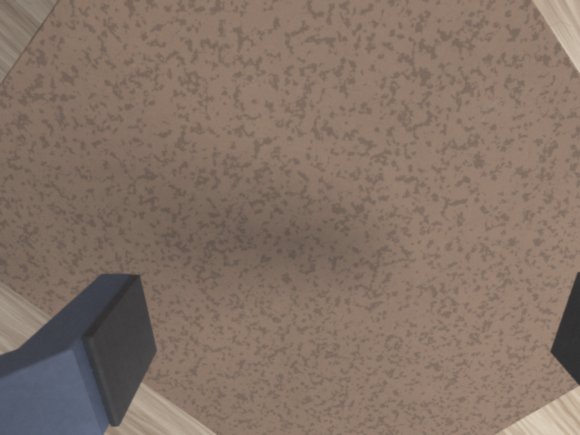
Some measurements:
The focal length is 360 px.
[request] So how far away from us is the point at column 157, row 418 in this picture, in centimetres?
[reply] 24.4
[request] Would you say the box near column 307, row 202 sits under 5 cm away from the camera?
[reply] No.
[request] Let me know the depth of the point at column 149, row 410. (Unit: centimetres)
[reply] 24.2
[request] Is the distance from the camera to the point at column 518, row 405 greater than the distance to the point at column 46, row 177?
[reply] Yes.
